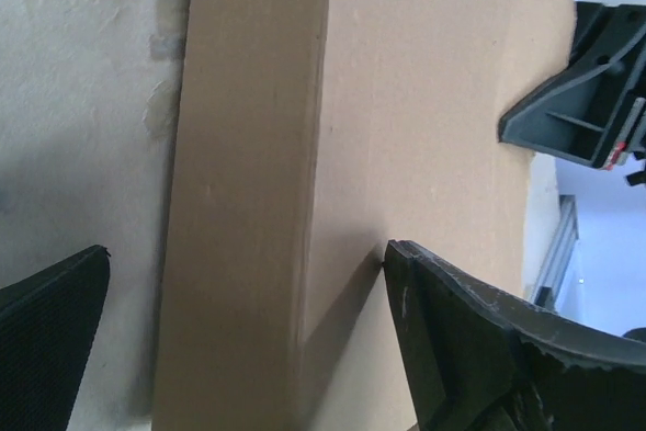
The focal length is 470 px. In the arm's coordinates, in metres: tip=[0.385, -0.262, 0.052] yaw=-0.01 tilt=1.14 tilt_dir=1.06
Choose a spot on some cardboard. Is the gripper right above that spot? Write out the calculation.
Cardboard: at (382, 14)
Where the gripper would land: (252, 249)
Offset right in the picture ≈ 0.026 m
Offset up in the picture ≈ 0.075 m
Picture right, in the arm's axes = (cos(yaw), sin(yaw)) = (cos(-0.01), sin(-0.01)) = (1.000, -0.010)
Picture up, in the arm's axes = (-sin(yaw), cos(yaw)) = (0.010, 1.000)
Move = offset right · picture right + offset up · picture up = 0.026 · (1.000, -0.010) + 0.075 · (0.010, 1.000) = (0.027, 0.075) m
New position = tip + move = (0.385, -0.262) + (0.027, 0.075) = (0.412, -0.187) m
Distance to move = √(0.027² + 0.075²) = 0.080 m
Lined up (within 0.02 m)? 0.080 ≥ 0.02, so no
